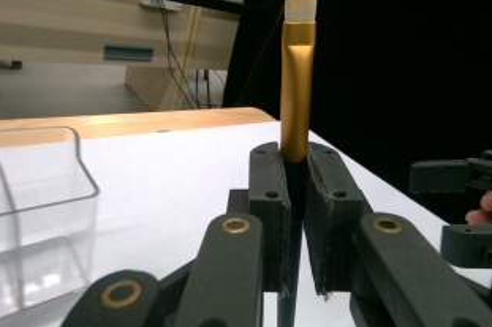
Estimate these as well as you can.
the gold ferrule observed depth: 8.8 cm
the gold ferrule span: 3.8 cm
est. distance the gold ferrule @ x=299, y=32 to the organizer @ x=10, y=190: 22.4 cm
